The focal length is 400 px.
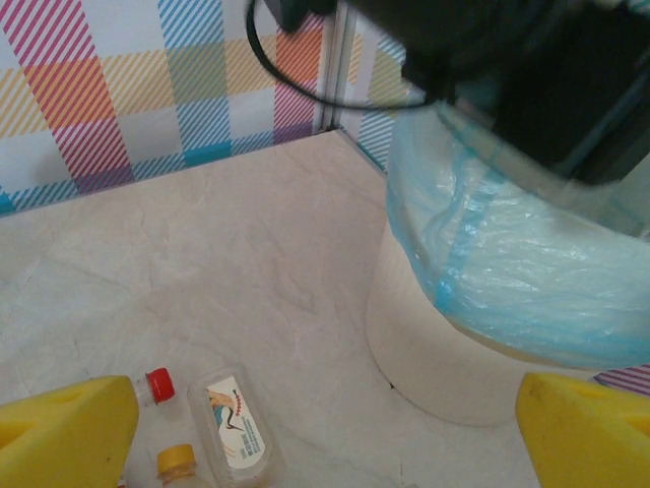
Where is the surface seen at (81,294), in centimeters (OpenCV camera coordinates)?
(-28.3, 5.8, 46.9)

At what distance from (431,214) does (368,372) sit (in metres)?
0.263

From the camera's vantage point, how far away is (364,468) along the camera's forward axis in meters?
0.381

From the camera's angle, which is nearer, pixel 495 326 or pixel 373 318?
pixel 495 326

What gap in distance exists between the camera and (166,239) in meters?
0.538

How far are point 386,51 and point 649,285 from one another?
531 millimetres

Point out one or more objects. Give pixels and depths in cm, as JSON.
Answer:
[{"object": "white-labelled bottle", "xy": [236, 425], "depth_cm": 33.8}, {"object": "orange cap", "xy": [176, 463], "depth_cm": 32.7}, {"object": "red-capped bottle", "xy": [157, 386], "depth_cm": 36.8}]

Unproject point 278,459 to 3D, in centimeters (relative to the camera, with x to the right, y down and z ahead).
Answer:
(-4.0, 20.4, 37.8)

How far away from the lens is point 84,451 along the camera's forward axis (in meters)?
0.074

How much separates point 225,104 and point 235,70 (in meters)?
0.058

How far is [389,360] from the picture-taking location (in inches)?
16.08

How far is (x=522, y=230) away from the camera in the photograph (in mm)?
207

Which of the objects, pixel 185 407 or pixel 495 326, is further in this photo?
pixel 185 407

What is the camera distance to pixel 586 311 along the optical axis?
0.219m

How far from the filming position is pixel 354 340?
470 millimetres

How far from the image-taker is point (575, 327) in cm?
22.9

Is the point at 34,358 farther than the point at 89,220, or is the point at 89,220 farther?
the point at 89,220

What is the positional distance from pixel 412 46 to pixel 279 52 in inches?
22.94
